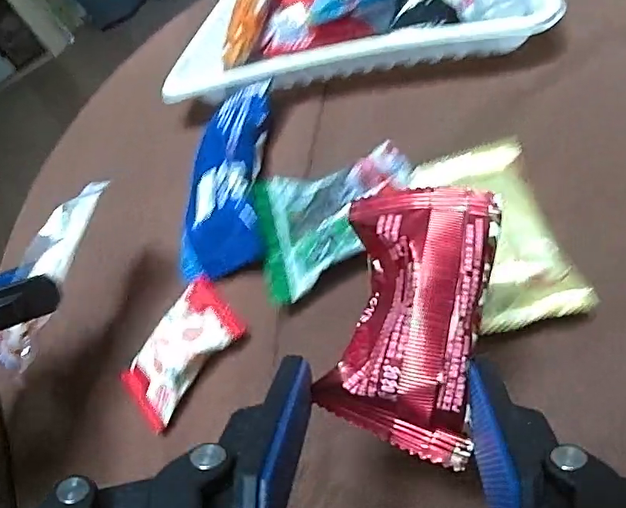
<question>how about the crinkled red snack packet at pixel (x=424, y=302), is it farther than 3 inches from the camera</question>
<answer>yep</answer>
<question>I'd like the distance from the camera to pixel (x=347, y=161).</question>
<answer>I'd say 9.9 inches.</answer>
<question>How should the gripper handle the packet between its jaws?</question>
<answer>It should hold the packet with a gentle, steady squeeze so the wrapper doesn't burst and the contents aren't crushed.</answer>
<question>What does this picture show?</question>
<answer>A gripper holds a shiny dark red packet above a brown surface, with several other colourful packets scattered around and a white tray holding more of them behind.</answer>
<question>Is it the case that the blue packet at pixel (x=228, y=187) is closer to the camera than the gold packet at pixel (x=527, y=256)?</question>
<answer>nope</answer>
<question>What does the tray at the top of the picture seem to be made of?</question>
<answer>It seems to be made of white plastic.</answer>
